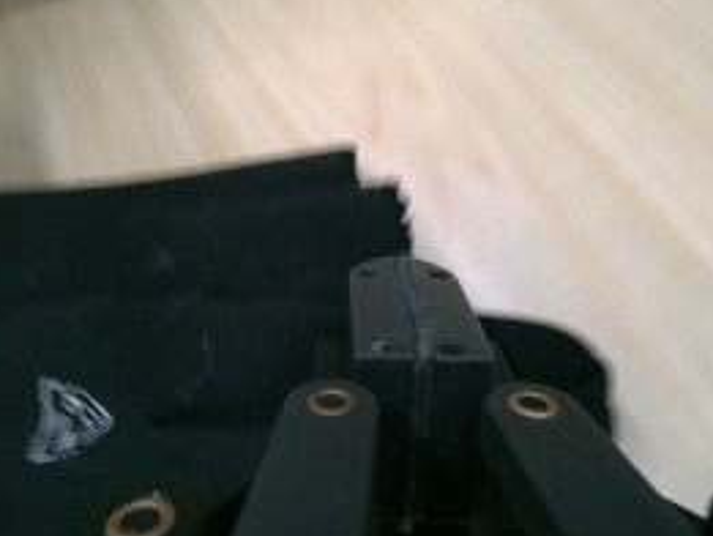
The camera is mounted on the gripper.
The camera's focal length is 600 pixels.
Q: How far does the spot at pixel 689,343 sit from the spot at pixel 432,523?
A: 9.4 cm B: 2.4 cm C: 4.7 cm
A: A
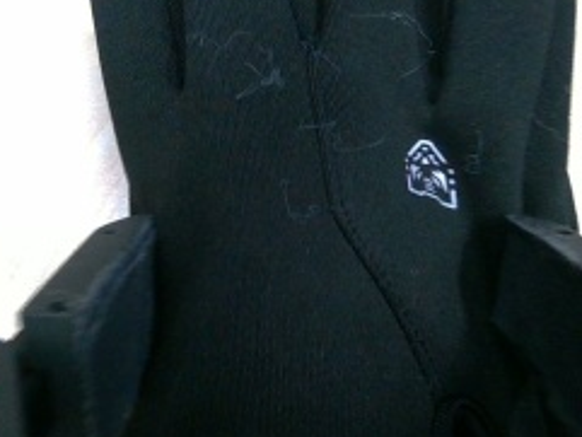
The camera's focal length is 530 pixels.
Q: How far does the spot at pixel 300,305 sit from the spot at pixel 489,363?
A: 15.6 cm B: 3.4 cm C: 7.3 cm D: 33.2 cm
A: B
